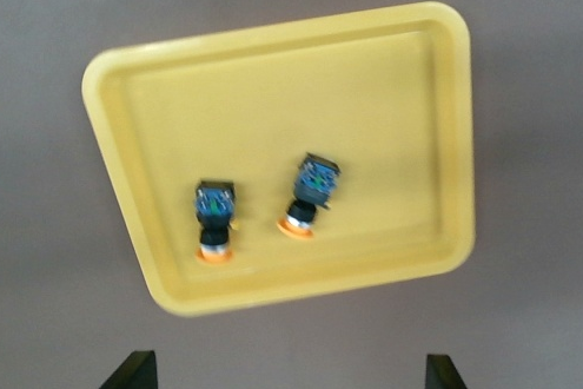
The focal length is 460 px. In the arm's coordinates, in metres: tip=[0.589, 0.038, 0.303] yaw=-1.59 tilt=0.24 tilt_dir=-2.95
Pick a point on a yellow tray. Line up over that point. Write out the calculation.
Yellow tray: at (364, 90)
Spot straight below the gripper: (296, 154)
Error right in the picture ~ 0.066 m
Error up in the picture ~ 0.060 m
Picture right, in the arm's axes = (cos(yaw), sin(yaw)) = (cos(-1.59), sin(-1.59)) = (-0.019, -1.000)
Picture up, in the arm's axes = (-sin(yaw), cos(yaw)) = (1.000, -0.019)
Move = error right * picture right + error up * picture up = 0.066 * (-0.019, -1.000) + 0.060 * (1.000, -0.019) = (0.059, -0.067) m
Target = tip + move = (0.589, 0.038) + (0.059, -0.067) = (0.648, -0.029) m
Length of the move = sqrt(0.059**2 + (-0.067)**2) = 0.089 m
Lined up already (within 0.02 m)? 0.089 >= 0.02, so no
